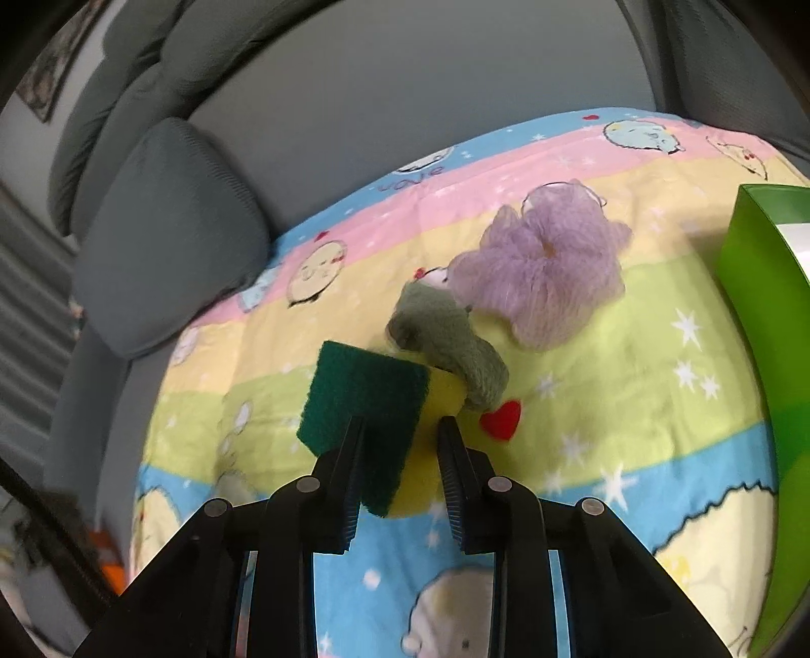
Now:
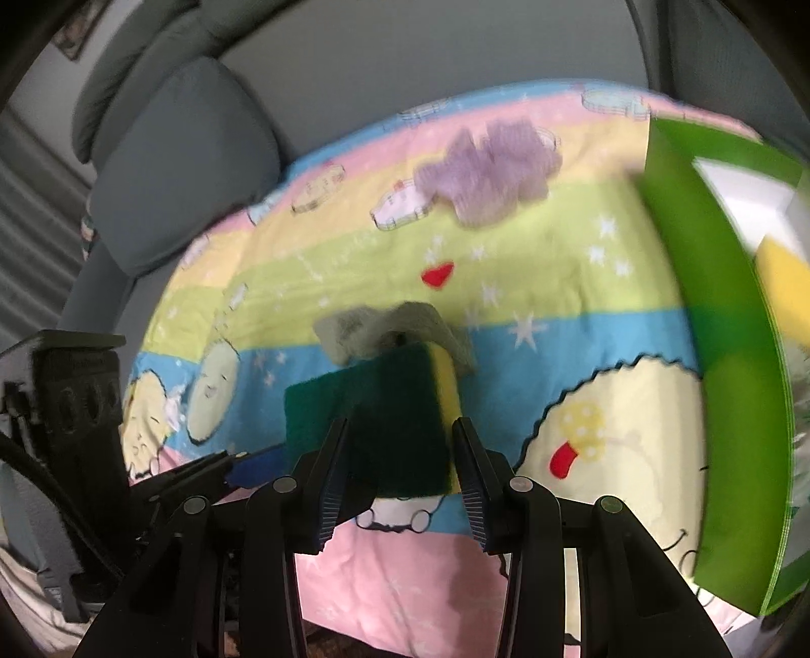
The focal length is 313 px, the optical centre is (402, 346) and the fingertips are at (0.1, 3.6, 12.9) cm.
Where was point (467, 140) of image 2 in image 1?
[508, 220]
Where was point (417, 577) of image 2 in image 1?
out of view
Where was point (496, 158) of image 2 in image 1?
[557, 251]
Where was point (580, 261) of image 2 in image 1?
[670, 388]
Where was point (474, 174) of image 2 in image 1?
[531, 275]
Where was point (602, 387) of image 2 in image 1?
[691, 535]
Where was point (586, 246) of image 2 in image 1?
[673, 363]
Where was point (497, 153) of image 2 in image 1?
[557, 245]
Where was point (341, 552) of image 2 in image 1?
out of view
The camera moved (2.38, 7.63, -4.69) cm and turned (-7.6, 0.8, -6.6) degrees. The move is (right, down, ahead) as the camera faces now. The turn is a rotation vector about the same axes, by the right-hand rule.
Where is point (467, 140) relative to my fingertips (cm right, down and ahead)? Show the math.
In image 1: (508, 220)
Lens distortion: significant, but it mostly cancels in the depth
Corrected for the turn = (508, 220) rotated by (7.6, -0.8, 6.6) degrees = (527, 184)
Disparity in x = 527 - 467 = 60 px
Pixels from centre = 527 - 402 = 125 px
Depth = (focal length * move right - pixels from centre * move ahead) / disparity = (313 * 2.38 - 125 * (-4.69)) / 60 = (744.94 - (-586.25)) / 60 = 1331.19 / 60 = 22.2 cm
Right of the camera: about 5.5 cm
Down from the camera: about -17.7 cm
From the fingertips = (right, down, depth) - fingertips = (5.5, -17.7, 22.2) - (0.1, 3.6, 12.9) = (5.4, -21.3, 9.3) cm
Would the fingertips close on that exact spot? no
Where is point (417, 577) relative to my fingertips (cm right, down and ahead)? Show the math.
In image 1: out of view, so can't triangulate
Depth: about 14.0 cm
Right of the camera: about 0.8 cm
Down from the camera: about 12.9 cm
From the fingertips = (right, down, depth) - fingertips = (0.8, 12.9, 14.0) - (0.1, 3.6, 12.9) = (0.7, 9.3, 1.1) cm
Would the fingertips close on that exact spot? no
